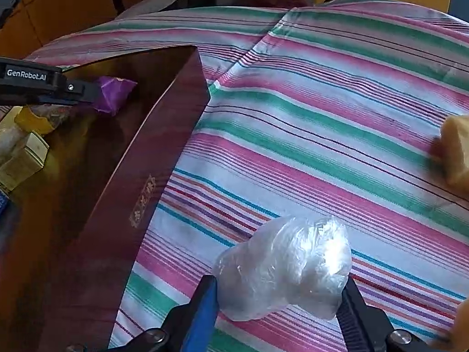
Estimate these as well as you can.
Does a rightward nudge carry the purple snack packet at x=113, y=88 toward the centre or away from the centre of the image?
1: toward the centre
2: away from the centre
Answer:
1
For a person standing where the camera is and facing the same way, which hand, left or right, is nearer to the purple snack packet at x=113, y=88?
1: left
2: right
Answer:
1
